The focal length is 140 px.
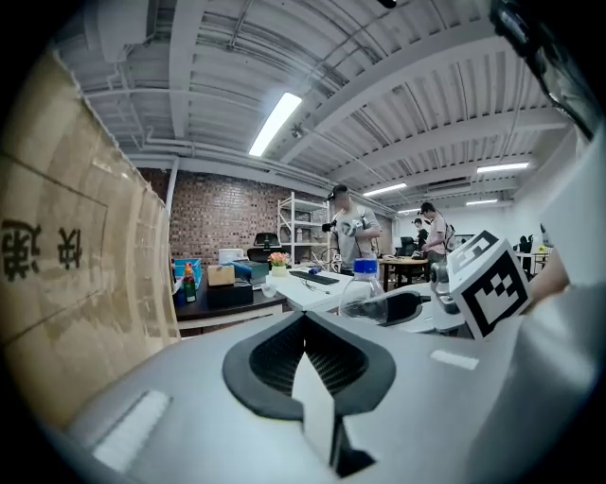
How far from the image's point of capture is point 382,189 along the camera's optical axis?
342.4cm

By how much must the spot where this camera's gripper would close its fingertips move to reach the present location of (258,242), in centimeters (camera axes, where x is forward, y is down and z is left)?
(169.6, -3.9, 58.2)

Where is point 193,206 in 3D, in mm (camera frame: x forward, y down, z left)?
(2153, -622, 1932)

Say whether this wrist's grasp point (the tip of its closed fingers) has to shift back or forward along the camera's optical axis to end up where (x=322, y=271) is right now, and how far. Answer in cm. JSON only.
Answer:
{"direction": "forward", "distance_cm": 116.3}

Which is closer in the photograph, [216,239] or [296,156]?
[216,239]

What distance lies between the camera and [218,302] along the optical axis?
1.720 ft

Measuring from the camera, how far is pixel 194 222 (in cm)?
216.9

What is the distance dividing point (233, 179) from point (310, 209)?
182.7cm

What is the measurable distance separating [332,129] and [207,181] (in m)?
2.459

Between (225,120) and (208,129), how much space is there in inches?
15.54

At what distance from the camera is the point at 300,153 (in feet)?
9.363

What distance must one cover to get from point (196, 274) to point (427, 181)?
506.3 cm

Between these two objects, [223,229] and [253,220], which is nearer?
[223,229]

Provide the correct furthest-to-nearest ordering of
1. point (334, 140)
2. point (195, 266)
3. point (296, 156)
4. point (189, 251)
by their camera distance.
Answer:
point (296, 156)
point (334, 140)
point (189, 251)
point (195, 266)

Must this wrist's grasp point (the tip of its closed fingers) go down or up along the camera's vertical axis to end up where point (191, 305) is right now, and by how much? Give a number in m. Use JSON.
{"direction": "down", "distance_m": 0.230}

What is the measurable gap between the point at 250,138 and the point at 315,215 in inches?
92.86

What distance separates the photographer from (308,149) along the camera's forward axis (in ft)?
8.918

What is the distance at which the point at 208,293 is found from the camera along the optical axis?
508 millimetres

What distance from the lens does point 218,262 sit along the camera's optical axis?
241.0cm

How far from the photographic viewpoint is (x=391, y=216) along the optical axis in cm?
600.4

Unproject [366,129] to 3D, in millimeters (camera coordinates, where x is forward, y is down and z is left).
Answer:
(1992, -1968, -1126)

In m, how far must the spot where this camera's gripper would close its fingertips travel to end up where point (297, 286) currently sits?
0.748

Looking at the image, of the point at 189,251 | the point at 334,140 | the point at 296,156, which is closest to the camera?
the point at 189,251

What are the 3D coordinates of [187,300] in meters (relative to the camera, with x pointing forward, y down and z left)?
(0.528, 0.272, 0.531)

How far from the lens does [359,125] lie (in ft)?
6.338

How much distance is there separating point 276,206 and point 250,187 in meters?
0.693
